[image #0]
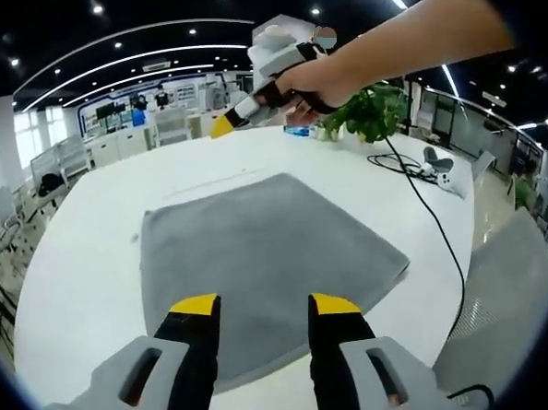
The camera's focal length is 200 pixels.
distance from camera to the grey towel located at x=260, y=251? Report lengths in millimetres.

282

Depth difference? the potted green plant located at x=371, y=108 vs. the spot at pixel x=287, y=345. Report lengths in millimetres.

472

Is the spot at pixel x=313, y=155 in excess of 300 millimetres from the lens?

yes

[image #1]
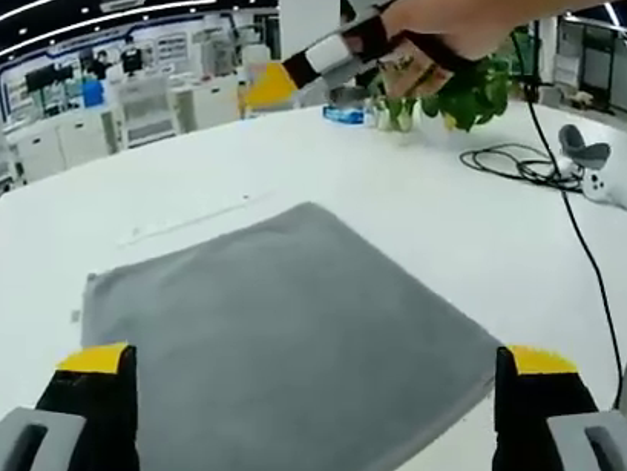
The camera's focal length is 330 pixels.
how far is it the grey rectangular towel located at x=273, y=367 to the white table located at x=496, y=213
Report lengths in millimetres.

411

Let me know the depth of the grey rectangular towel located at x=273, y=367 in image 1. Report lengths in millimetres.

270

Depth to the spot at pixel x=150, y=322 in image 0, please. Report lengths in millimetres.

165

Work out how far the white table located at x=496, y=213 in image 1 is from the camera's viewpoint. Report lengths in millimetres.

466

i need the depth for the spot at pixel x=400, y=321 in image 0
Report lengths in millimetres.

168

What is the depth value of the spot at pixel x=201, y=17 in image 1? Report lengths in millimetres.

5312

